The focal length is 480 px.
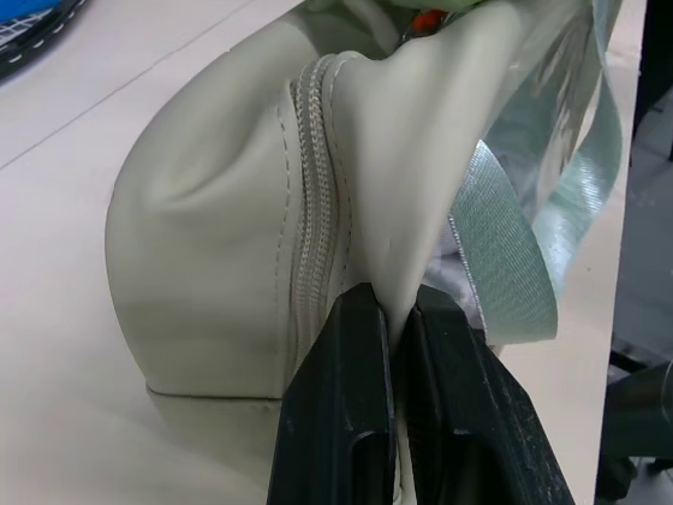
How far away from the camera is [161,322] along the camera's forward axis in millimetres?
115

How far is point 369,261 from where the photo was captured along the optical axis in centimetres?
9.0

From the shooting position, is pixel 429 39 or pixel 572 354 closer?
pixel 429 39

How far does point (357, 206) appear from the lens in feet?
0.309

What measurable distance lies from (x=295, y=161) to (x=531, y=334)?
3.11 inches

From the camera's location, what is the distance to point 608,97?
193 mm

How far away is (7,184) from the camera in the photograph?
30.2 cm

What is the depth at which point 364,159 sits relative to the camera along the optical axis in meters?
0.092

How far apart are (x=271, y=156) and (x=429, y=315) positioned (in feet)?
0.165

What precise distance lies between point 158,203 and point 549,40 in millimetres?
124

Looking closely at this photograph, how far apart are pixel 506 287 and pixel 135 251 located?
88 mm

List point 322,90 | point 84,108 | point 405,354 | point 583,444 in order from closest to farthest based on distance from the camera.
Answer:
point 405,354 → point 322,90 → point 583,444 → point 84,108

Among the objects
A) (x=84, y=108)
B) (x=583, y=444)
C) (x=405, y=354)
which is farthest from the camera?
(x=84, y=108)

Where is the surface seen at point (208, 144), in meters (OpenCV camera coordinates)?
(-0.030, -0.025, 0.111)

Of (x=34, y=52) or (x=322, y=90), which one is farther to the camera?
(x=34, y=52)

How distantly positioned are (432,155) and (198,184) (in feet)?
0.173

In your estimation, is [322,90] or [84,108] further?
[84,108]

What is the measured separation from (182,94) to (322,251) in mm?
56

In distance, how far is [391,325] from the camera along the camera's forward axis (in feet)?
0.272

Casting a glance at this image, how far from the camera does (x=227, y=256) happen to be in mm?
109

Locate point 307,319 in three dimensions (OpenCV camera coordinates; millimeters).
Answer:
(-7, 15, 108)

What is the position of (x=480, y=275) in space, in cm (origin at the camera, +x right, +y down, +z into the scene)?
(3.3, 0.5, 10.7)

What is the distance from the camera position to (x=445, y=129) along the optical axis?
8.9 cm
